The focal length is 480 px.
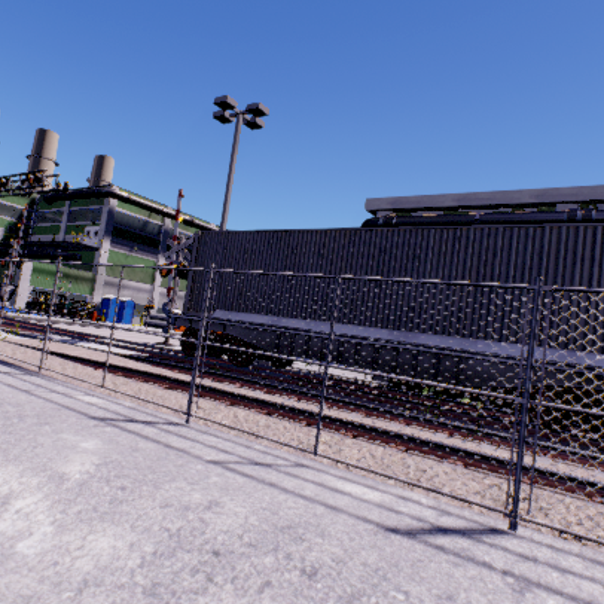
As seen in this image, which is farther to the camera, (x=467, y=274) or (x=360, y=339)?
(x=360, y=339)

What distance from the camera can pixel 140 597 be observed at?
111 inches

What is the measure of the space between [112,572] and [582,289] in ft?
14.0

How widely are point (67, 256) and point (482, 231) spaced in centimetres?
5129

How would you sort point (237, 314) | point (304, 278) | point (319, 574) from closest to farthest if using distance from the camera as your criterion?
point (319, 574), point (304, 278), point (237, 314)

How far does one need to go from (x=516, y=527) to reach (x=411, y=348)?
244 inches

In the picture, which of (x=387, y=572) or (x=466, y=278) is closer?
(x=387, y=572)

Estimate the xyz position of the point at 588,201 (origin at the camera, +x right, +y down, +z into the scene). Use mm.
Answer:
(14214, -5020, 24559)

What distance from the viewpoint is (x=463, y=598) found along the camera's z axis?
9.80ft

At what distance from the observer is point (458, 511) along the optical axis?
468cm

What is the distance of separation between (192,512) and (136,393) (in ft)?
15.3

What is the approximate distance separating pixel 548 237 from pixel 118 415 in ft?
27.5

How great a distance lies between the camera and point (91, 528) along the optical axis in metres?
3.45

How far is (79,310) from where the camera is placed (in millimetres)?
48306

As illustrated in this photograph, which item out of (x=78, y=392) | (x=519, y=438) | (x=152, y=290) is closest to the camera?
(x=519, y=438)

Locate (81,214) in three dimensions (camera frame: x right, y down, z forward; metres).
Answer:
(-26.02, -10.22, 54.36)

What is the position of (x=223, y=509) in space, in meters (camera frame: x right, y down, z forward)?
(-0.63, 1.65, 3.77)

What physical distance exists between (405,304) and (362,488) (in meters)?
6.48

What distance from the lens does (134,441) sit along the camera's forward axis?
5.34 metres

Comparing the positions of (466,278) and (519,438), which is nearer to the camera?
(519,438)

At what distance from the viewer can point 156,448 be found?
5182mm

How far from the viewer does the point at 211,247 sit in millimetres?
14374

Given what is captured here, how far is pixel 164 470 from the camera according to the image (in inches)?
176
